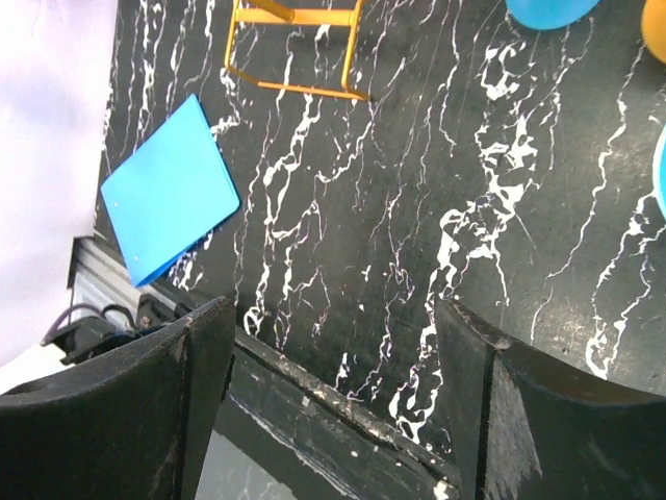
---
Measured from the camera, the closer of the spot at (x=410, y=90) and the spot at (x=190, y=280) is the spot at (x=410, y=90).
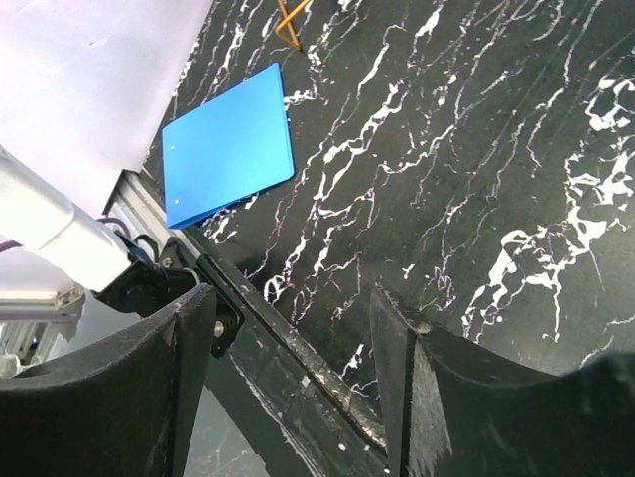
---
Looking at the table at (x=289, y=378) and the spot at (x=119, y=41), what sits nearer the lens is the table at (x=289, y=378).
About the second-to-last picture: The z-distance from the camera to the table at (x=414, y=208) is 15.7 in.
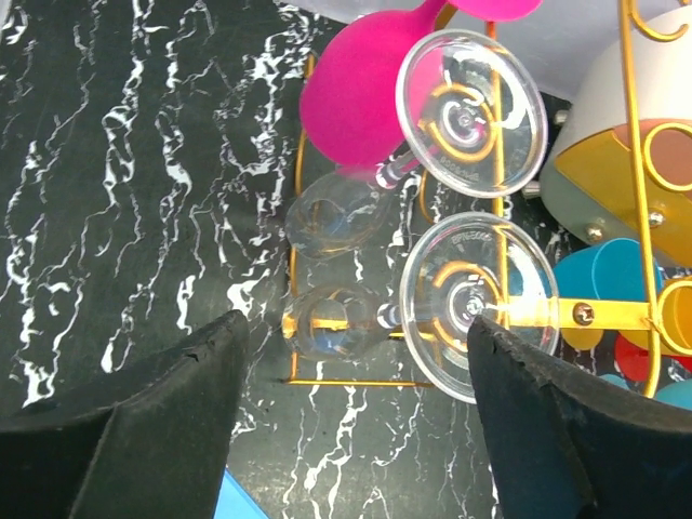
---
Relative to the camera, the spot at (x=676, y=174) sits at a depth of 16.9 in.
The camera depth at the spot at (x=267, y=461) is 18.0 in.
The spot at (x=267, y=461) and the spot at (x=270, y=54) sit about 17.1 in from each other.
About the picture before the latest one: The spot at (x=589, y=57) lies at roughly 13.4 in from the camera.
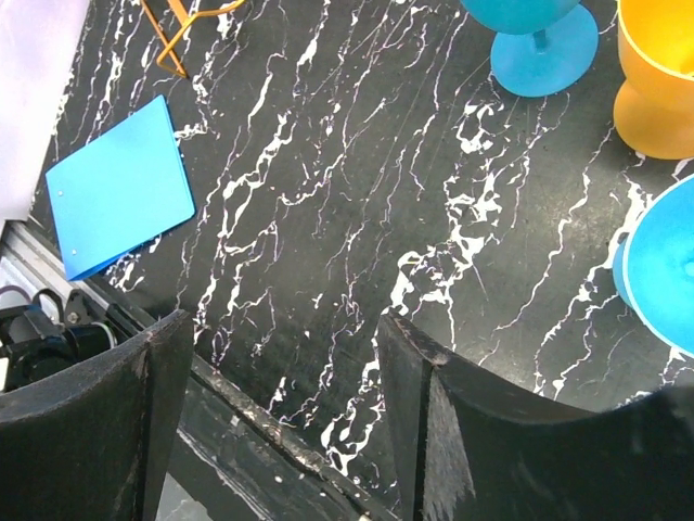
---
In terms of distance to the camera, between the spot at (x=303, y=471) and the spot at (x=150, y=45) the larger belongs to the spot at (x=150, y=45).
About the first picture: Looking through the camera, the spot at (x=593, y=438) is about 2.1 in away.
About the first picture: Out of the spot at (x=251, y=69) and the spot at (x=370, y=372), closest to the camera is the spot at (x=370, y=372).
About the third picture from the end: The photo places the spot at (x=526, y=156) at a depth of 14.1 in.
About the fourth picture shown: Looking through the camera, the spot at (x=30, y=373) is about 17.9 in away.
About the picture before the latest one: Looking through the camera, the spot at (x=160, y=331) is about 17.7 in away.
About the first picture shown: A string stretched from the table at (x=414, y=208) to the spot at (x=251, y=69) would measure 10.1 in.
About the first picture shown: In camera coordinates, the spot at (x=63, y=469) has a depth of 2.5 in.
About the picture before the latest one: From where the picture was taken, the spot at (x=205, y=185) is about 19.1 in away.
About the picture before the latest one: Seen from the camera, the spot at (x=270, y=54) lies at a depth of 20.8 in.
